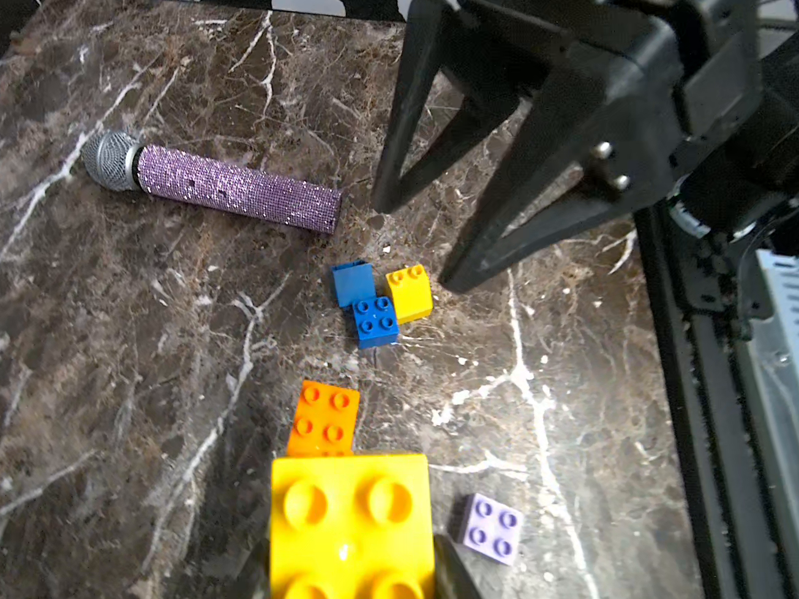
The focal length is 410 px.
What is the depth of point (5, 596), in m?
0.267
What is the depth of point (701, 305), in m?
0.341
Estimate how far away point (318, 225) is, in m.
0.365
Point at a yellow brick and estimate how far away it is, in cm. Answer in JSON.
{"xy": [351, 560], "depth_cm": 7.9}
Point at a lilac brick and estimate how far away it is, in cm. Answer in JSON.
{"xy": [490, 532], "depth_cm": 26.6}
